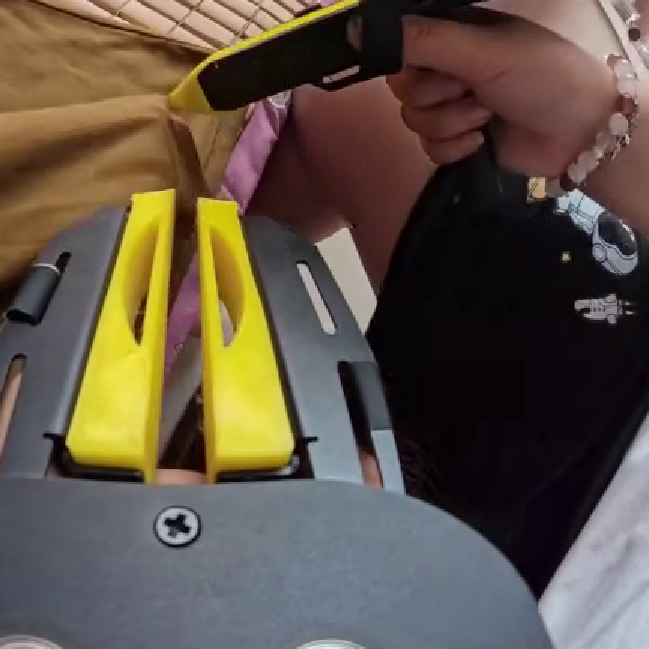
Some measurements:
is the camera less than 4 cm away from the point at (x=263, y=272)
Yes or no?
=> no
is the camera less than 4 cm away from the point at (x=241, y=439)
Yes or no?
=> no
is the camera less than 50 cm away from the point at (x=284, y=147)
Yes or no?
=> yes
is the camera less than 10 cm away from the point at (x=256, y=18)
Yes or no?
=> no
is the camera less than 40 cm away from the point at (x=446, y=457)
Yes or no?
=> yes
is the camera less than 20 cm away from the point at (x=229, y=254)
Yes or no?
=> yes
